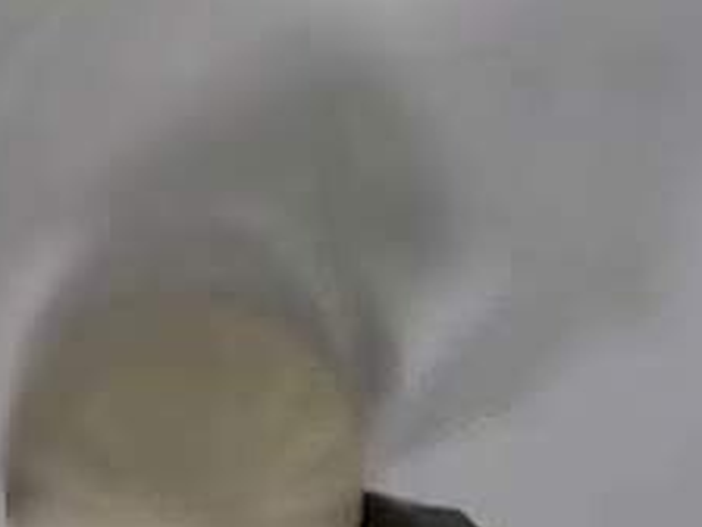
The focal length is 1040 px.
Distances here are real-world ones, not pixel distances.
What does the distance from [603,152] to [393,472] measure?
0.086 meters

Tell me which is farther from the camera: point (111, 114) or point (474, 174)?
point (474, 174)

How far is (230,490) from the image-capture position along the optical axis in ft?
0.757

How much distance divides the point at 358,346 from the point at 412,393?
16 millimetres

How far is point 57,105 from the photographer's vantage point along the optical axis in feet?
0.722

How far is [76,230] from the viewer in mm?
229

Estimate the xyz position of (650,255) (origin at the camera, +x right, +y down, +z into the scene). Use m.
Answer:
(0.065, -0.002, 0.254)

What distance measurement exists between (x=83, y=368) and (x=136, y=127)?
0.056m

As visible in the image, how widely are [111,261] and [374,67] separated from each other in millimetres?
74

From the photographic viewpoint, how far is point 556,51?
0.246m

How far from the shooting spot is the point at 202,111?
233 millimetres

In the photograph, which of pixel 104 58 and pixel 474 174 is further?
pixel 474 174

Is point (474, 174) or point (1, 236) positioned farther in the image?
point (474, 174)

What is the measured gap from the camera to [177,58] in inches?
8.98

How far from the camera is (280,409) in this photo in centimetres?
23.6

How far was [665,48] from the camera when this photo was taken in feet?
0.815

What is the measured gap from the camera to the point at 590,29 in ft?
0.806

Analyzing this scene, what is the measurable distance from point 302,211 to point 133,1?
61mm

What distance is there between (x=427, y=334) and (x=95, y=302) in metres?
0.077

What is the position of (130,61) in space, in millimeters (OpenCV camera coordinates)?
(-49, -44, 224)

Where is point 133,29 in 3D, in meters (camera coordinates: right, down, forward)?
(-0.047, -0.051, 0.222)
